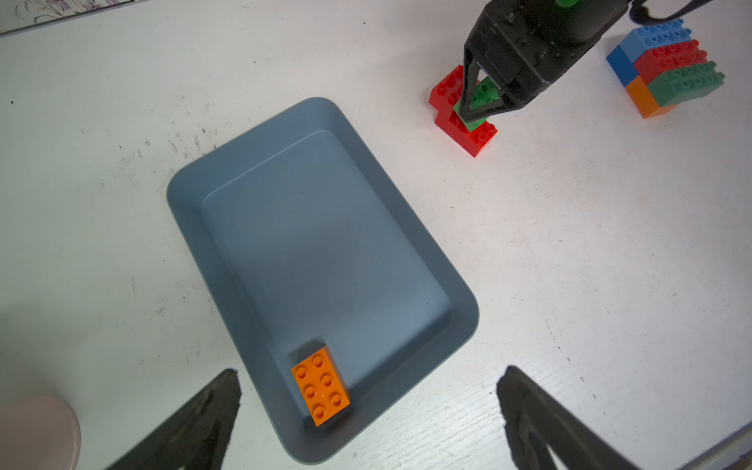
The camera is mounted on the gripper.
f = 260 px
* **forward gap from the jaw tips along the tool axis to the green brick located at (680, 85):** 26.9 centimeters
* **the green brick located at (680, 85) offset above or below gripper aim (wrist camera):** Up by 9.1 centimeters
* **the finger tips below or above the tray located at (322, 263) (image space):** Below
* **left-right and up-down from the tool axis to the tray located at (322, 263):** Left by 5.0 centimeters / down by 6.2 centimeters
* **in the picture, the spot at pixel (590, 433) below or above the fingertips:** Below
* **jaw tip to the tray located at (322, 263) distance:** 18.5 centimeters
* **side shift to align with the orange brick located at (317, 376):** Left by 4.6 centimeters
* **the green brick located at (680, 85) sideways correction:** Right by 34.5 centimeters
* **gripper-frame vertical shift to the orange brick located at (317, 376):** Down by 11.6 centimeters
